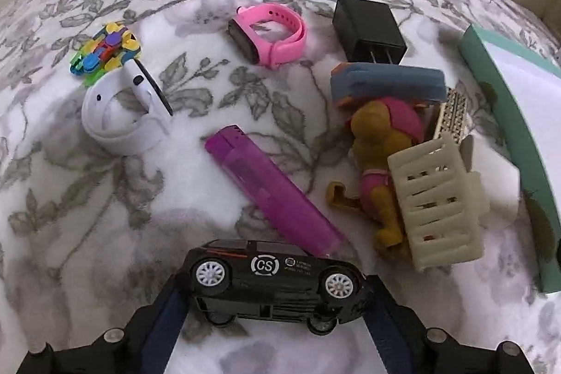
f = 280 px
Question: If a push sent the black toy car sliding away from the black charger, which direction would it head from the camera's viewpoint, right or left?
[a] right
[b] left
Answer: [b]

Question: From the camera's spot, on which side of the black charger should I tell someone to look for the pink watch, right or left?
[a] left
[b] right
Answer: [a]

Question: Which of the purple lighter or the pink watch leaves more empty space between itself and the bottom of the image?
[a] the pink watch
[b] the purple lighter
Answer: [a]

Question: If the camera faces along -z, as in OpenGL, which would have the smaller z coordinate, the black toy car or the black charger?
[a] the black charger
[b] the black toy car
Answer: [a]

